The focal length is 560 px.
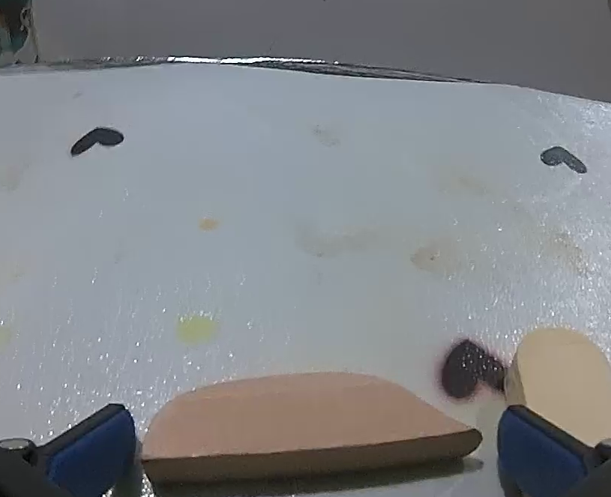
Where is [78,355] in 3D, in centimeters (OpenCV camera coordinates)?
(-7.6, 3.5, 17.4)

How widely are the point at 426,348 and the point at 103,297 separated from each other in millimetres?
117

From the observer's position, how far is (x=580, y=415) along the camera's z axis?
143 mm

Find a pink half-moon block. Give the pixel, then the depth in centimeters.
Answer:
(312, 427), 13.7 centimeters

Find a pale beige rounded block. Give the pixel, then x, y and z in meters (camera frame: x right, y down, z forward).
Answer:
[567,386], at (0.078, 0.041, 0.152)

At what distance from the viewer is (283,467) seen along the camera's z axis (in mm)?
135

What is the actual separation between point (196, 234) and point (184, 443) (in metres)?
0.109

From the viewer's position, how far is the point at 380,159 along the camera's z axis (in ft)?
0.910

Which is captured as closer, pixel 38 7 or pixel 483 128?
pixel 483 128

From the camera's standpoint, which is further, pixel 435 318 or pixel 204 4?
pixel 204 4

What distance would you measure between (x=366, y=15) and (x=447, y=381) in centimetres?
85.5

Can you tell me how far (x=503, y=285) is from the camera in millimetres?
208

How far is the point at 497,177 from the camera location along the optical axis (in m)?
0.271

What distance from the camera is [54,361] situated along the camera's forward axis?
6.73 inches

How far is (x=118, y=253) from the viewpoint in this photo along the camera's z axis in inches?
8.45

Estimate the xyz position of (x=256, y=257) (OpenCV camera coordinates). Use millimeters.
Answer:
(-19, 3, 216)

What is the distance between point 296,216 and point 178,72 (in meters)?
0.183

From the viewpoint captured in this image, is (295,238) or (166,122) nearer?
(295,238)

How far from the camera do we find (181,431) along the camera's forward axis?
5.29 inches
